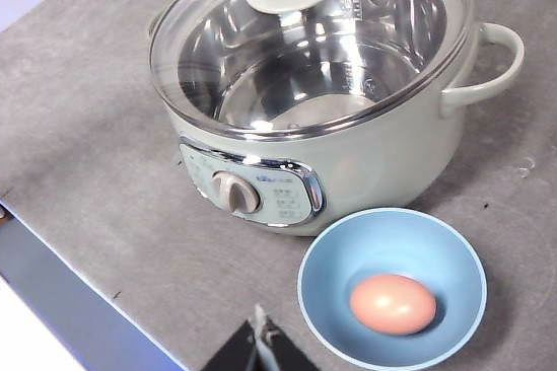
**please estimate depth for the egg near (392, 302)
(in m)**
Approximately 0.320m

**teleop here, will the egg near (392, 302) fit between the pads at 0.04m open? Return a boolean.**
False

